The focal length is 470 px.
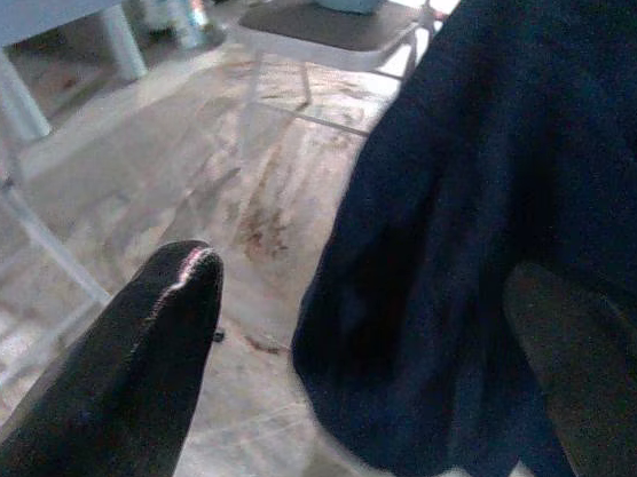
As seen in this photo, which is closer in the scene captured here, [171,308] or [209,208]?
[171,308]

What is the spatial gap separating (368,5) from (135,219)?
2.422ft

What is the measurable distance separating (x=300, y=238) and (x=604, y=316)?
1.025m

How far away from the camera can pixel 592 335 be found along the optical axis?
71 mm

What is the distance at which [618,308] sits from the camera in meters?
0.071

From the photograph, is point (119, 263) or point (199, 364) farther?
point (119, 263)

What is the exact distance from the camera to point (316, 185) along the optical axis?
48.16 inches

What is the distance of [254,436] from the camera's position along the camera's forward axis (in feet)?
2.628

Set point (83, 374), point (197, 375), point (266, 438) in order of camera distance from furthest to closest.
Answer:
point (266, 438) → point (197, 375) → point (83, 374)

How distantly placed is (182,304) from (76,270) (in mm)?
830

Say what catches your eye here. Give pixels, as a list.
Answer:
- cloth (514, 200)

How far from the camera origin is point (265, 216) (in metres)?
1.143

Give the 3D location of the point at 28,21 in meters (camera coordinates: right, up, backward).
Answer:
(-0.198, 0.148, -0.325)

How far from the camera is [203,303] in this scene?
86 millimetres

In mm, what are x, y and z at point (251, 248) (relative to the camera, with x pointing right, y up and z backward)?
(-153, -24, -1070)

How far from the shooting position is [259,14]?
103.8cm

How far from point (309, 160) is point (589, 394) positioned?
125.2 cm

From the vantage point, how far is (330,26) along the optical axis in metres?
0.996
